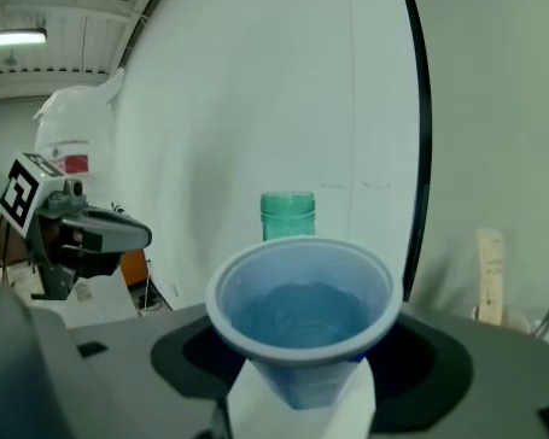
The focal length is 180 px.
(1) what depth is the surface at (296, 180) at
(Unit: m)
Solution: approx. 0.324 m
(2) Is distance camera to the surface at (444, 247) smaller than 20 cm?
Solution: no
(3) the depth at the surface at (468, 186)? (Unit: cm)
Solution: approx. 20.6 cm
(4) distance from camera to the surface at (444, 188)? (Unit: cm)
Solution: approx. 23.6 cm
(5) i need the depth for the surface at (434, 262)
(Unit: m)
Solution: approx. 0.270 m
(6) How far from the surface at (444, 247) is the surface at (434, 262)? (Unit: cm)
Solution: approx. 3.5 cm
